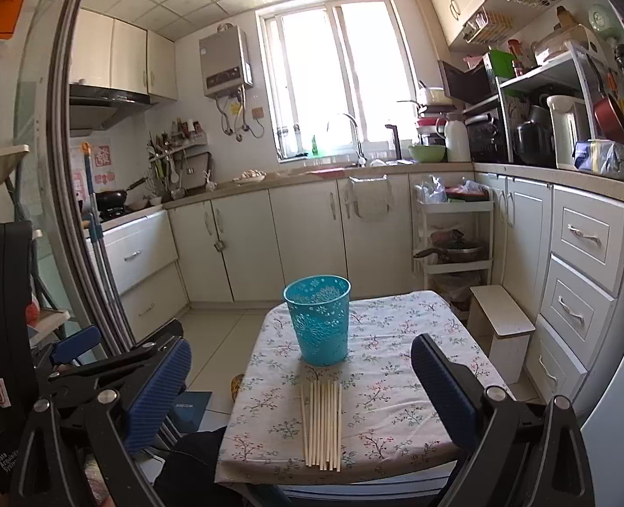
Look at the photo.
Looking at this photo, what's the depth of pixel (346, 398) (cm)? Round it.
Around 42 cm

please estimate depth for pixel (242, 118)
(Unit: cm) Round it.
Around 177 cm

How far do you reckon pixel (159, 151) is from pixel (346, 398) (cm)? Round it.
Around 219 cm

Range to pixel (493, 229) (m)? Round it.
Around 1.06 m

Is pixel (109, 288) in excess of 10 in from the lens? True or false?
True

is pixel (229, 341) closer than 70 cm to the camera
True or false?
False

